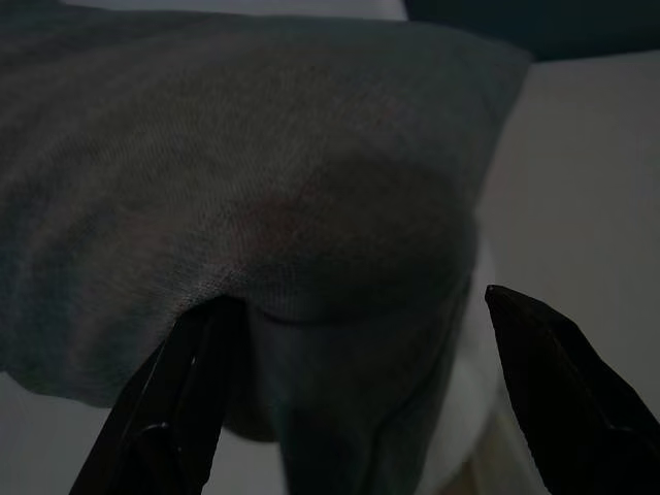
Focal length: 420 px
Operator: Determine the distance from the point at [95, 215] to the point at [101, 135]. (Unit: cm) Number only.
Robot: 2.0
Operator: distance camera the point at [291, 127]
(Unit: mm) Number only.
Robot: 92
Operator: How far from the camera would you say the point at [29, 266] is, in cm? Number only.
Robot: 10.2
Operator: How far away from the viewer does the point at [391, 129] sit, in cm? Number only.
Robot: 10.3
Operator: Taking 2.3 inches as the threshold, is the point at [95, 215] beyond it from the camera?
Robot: yes
